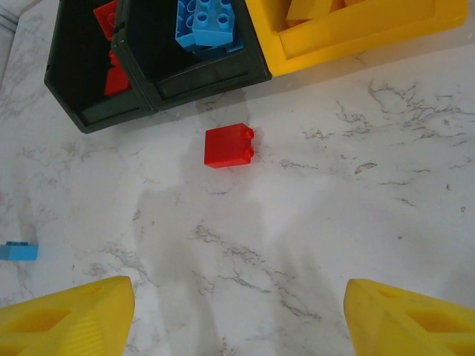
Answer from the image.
Question: Tell the distance of the fingers tips to the small blue brick at <213, 24>.
A: 20.2 centimeters
B: 36.2 centimeters
C: 11.2 centimeters
Answer: A

Question: What's the distance from my viewpoint to the red lego at <228, 147>?
A: 11.7 centimeters
B: 5.6 centimeters
C: 24.4 centimeters
Answer: C

Question: Approach-axis distance from fingertips to the small blue lego at <13, 251>, please.
A: 22.4 centimeters
B: 2.5 centimeters
C: 10.7 centimeters
D: 5.1 centimeters
Answer: A

Question: How far is the yellow bin at <369, 24> displaced vertically from the end effector's aim, in the end effector frame?
A: 8.5 centimeters down
B: 8.5 centimeters up
Answer: B

